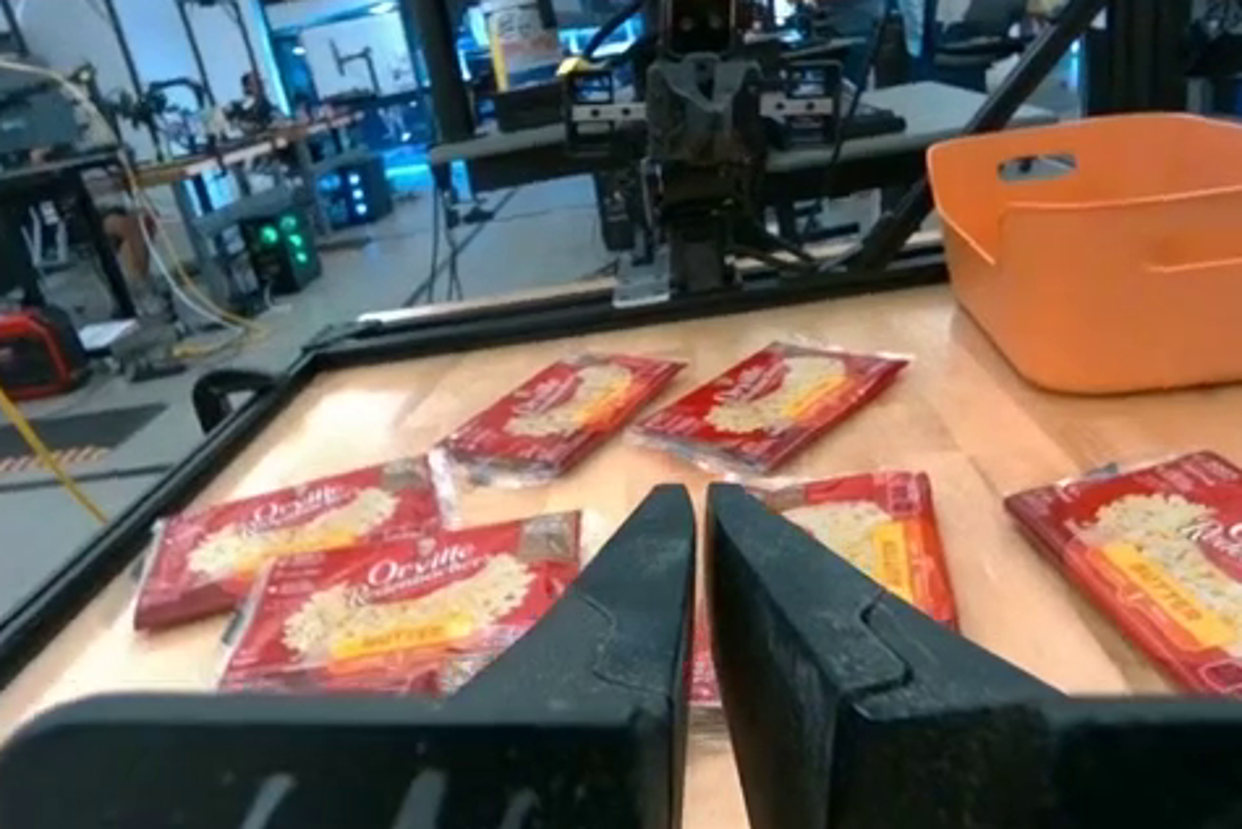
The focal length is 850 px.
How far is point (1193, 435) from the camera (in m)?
0.444
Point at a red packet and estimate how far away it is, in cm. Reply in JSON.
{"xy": [367, 506], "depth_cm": 49.5}
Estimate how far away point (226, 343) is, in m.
4.158
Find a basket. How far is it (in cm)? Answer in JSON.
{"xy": [1138, 257], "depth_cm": 45.2}
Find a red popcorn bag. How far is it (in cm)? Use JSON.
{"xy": [534, 432], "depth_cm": 55.4}
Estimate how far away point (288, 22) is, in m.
5.207
